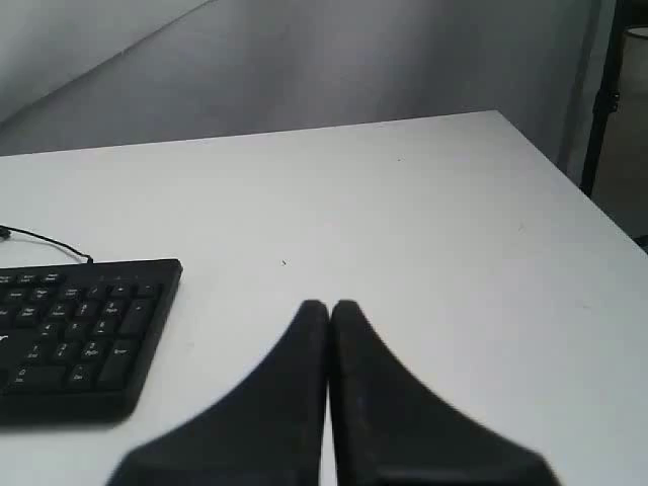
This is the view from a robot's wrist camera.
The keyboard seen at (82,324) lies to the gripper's left.
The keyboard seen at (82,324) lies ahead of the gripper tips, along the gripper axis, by 0.21 m.
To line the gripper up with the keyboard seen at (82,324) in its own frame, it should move 0.17 m left and 0.12 m down.
